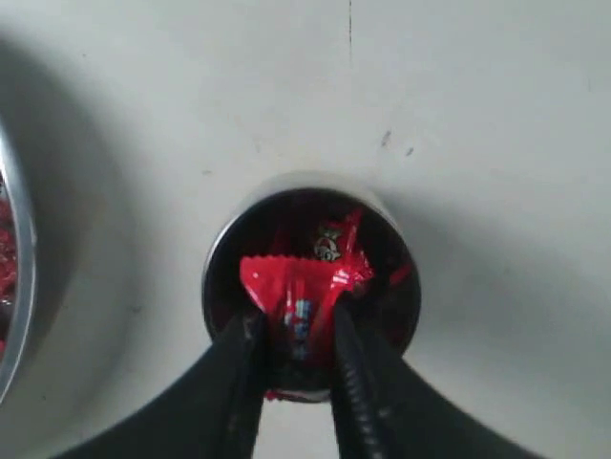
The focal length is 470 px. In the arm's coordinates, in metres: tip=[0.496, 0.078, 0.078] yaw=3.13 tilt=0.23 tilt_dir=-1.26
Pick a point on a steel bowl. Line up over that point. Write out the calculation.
Steel bowl: pixel (15, 348)
Going straight down, the gripper lands at: (301, 334)
Offset right in the picture ~ -0.115 m
Offset up in the picture ~ -0.033 m
Picture right, in the arm's axes = (cos(yaw), sin(yaw)) = (cos(3.13), sin(3.13)) = (-1.000, 0.012)
Picture up, in the arm's axes = (-sin(yaw), cos(yaw)) = (-0.012, -1.000)
Move = offset right * picture right + offset up * picture up = -0.115 * (-1.000, 0.012) + (-0.033) * (-0.012, -1.000) = (0.115, 0.032) m
Goal = tip + move = (0.496, 0.078) + (0.115, 0.032) = (0.611, 0.110) m
Length of the move = sqrt(0.115**2 + 0.032**2) = 0.119 m
Already lined up (within 0.02 m)? 0.119 >= 0.02, so no
